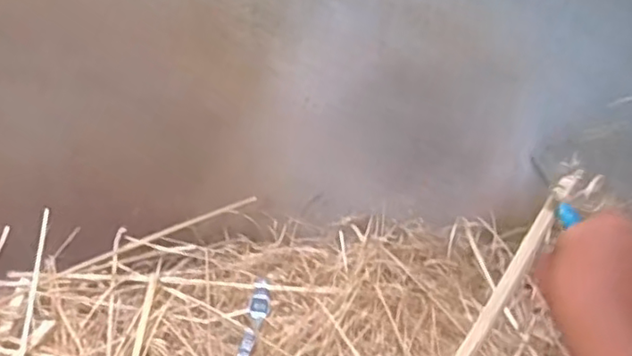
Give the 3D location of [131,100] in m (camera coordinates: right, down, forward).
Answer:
(-0.309, -0.129, 1.007)

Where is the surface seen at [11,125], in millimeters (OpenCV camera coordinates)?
(-520, -89, 1010)

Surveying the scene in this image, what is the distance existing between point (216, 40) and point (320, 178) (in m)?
0.31

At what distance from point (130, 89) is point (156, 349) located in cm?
41.6

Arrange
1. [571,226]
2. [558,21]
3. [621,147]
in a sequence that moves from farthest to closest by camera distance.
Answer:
[621,147] > [558,21] > [571,226]

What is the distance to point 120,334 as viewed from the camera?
956 millimetres

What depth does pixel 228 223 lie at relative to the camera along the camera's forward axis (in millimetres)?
1125

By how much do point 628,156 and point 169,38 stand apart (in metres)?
0.75

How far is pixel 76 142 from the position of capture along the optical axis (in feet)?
3.36

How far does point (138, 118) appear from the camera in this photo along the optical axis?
3.372 feet

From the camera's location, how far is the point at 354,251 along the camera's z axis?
1.03 meters

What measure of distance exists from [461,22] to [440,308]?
17.23 inches

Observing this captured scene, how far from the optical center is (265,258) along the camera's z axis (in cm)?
106.6

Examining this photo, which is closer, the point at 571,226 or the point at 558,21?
the point at 571,226

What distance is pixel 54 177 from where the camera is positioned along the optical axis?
1049mm

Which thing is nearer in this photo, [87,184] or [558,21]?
[558,21]

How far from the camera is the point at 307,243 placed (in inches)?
42.82

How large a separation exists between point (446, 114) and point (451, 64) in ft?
0.29

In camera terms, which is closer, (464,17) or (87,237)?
(464,17)

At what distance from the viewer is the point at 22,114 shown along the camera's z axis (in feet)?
3.27

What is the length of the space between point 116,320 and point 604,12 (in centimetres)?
86.0

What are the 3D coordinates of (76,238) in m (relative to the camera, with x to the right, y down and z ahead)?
(-0.440, 0.111, 1.099)

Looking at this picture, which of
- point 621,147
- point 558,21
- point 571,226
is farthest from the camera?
point 621,147
